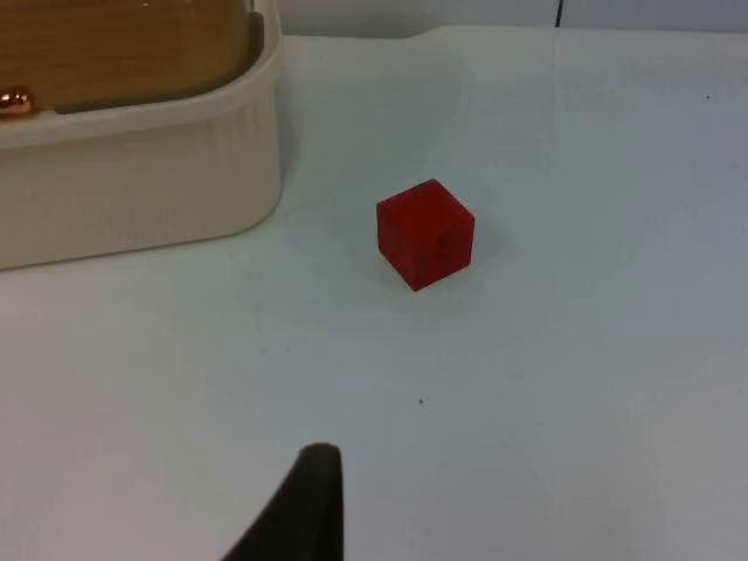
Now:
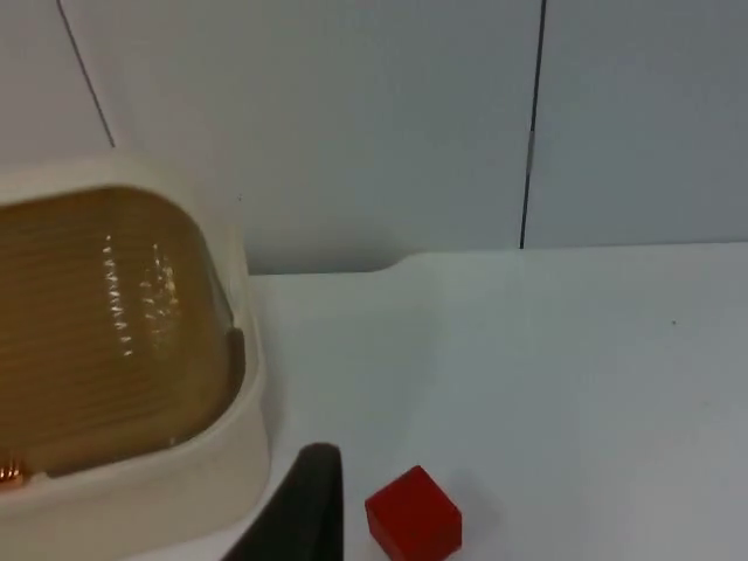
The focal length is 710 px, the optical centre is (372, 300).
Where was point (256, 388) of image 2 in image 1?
[273, 64]
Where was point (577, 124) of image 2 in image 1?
out of view
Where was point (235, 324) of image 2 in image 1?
[255, 8]
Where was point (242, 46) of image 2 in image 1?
out of view
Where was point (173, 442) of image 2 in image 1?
[184, 95]
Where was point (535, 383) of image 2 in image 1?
[559, 140]
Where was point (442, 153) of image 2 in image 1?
out of view
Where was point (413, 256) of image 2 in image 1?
[441, 30]
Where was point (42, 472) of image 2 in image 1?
[51, 109]
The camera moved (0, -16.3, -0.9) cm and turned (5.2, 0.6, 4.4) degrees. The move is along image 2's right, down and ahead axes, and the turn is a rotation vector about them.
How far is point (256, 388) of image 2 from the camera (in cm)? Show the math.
Match in image 1: (273, 64)
Lens distortion: small
Without the rotation = (273, 64) rotated by (-5.2, -0.6, -4.4) degrees = (253, 142)
Parallax in y = 142 − 388 = -246 px
Pixels from centre = 142 − 300 = -158 px
Depth = (focal length × move down − pixels from centre × move ahead) ÷ parallax = (710 × (-16.3) − (-158) × (-0.9)) ÷ (-246) = (-11573 − 142.2) ÷ (-246) = -11715.2 ÷ (-246) = 47.6 cm
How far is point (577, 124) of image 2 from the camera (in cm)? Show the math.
Match in image 1: out of view, so can't triangulate
Depth ≈ 64.6 cm
